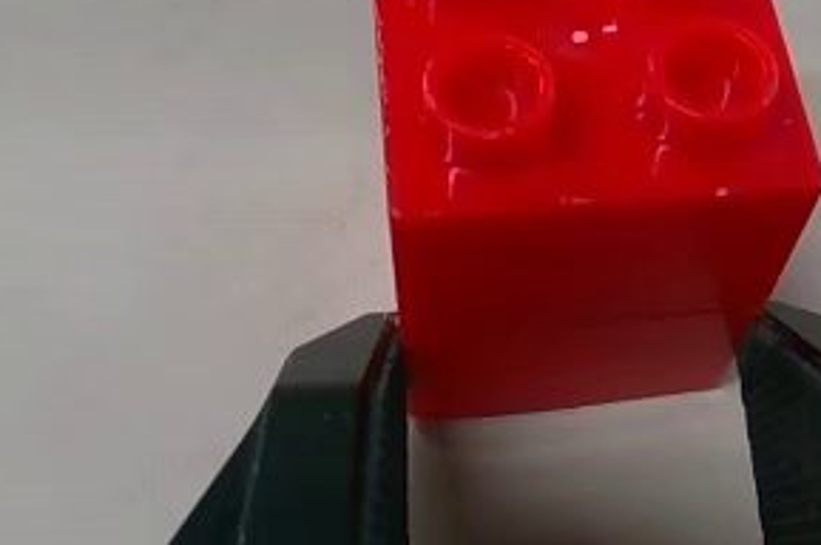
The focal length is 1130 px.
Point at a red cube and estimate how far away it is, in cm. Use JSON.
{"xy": [606, 174], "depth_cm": 7.8}
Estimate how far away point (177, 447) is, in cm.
10.3
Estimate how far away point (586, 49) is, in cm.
8.2
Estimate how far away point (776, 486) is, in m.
0.09
